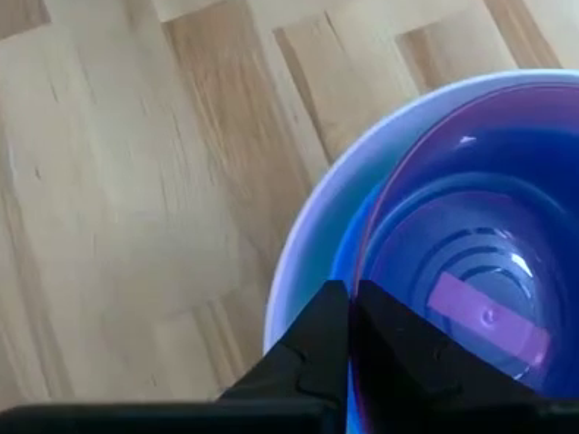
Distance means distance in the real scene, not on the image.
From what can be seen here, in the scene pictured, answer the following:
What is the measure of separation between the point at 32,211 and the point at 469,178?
16.9 centimetres

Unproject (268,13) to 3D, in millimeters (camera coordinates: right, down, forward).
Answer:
(-9, -90, 210)

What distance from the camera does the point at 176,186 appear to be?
0.647ft

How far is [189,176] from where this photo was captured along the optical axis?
7.80 inches

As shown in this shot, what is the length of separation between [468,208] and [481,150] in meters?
0.018

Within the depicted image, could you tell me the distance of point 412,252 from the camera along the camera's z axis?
14.0 centimetres

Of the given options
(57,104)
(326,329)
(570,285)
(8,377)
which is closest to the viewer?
(326,329)

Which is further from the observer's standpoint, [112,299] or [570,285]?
[112,299]

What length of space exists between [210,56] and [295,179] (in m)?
0.066

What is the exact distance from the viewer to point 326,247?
0.138 m

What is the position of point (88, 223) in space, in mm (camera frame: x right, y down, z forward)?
(-81, 3, 196)

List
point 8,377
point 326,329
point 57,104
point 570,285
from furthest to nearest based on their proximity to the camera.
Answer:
point 57,104 > point 8,377 > point 570,285 > point 326,329

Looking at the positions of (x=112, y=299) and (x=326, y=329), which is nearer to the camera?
(x=326, y=329)

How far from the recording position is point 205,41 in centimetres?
20.9

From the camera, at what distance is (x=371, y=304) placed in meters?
0.089

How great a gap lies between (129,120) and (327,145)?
8.4cm

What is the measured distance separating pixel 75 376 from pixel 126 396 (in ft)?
0.071

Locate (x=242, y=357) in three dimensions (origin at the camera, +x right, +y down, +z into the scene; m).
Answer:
(-0.018, 0.054, 0.184)

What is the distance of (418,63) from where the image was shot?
203 millimetres

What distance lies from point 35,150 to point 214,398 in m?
0.126

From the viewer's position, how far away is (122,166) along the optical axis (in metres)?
0.200

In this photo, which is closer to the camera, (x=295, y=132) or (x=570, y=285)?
(x=570, y=285)

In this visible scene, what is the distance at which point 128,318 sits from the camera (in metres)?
0.188
